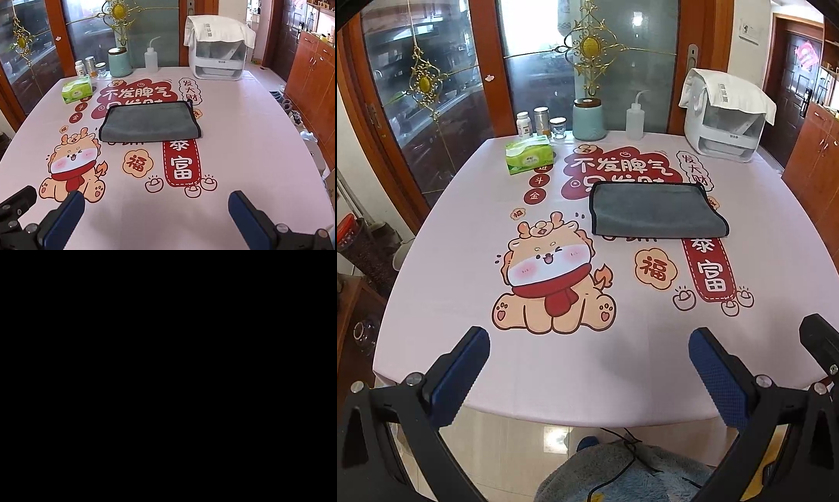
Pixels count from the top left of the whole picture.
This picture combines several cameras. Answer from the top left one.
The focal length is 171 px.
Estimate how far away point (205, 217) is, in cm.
34.0
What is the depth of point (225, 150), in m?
0.462
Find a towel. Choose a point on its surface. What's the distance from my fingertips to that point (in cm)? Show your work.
Where the fingertips would meet: pixel (157, 188), depth: about 12.9 cm
Towel: pixel (152, 123), depth: about 53.4 cm
Forward = object depth - fingertip depth = 53.4 - 12.9 = 40.5 cm
Right of the fingertips: about -1.5 cm
Down from the fingertips: about -9.4 cm
Total distance = sqrt(forward^2 + right^2 + down^2) = sqrt(40.5^2 + (-1.5)^2 + (-9.4)^2) = 41.6 cm
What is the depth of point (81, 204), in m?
0.109
